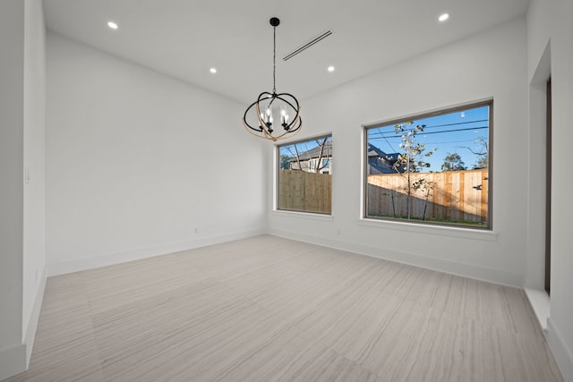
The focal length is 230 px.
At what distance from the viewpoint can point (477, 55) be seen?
2.91 meters

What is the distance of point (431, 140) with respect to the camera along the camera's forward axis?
3.48 m

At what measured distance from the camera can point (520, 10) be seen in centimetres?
253

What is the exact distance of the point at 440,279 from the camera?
2.89 metres

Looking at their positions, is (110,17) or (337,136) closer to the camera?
(110,17)

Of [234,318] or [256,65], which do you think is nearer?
[234,318]

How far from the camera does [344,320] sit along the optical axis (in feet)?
6.53

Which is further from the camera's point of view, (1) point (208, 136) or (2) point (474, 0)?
(1) point (208, 136)

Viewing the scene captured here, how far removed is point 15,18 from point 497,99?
4548 millimetres

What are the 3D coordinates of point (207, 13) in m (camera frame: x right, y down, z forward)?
(-0.93, -2.07, 2.64)

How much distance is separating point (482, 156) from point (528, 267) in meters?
1.44

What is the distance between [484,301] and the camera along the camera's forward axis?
2.32 m

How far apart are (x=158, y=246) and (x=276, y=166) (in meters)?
3.09

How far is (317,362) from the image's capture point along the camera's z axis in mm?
1512

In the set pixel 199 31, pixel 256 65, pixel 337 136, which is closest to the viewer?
pixel 199 31

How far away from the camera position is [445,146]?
336cm

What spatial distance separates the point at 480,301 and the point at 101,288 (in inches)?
163

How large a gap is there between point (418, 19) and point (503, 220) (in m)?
2.63

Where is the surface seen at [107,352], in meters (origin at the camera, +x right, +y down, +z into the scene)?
(-1.27, 1.15, 1.61)

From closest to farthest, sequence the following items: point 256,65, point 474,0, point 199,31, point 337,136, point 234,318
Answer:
point 234,318 → point 474,0 → point 199,31 → point 256,65 → point 337,136

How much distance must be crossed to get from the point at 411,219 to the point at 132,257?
451 cm

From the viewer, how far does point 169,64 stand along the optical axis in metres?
3.70

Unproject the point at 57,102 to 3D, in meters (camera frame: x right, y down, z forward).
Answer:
(-3.01, -1.17, 2.97)
